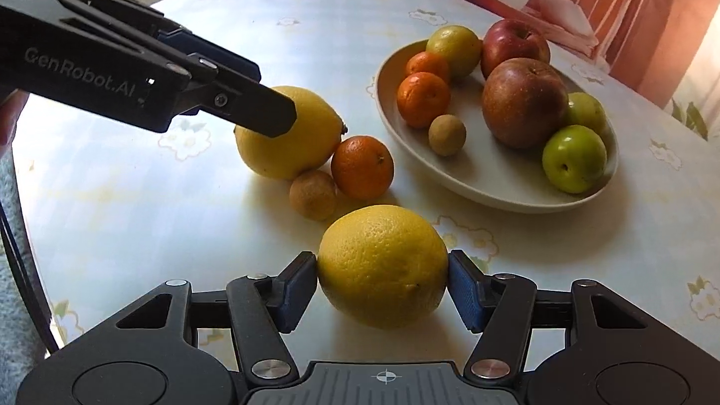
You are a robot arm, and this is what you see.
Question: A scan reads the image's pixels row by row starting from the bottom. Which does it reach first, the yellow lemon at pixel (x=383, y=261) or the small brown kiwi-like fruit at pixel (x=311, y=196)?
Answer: The yellow lemon.

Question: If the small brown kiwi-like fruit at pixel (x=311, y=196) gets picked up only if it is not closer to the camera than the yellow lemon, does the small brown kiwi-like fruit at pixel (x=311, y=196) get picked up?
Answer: Yes.

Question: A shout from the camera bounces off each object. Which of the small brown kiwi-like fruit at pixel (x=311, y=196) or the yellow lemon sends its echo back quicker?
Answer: The yellow lemon.

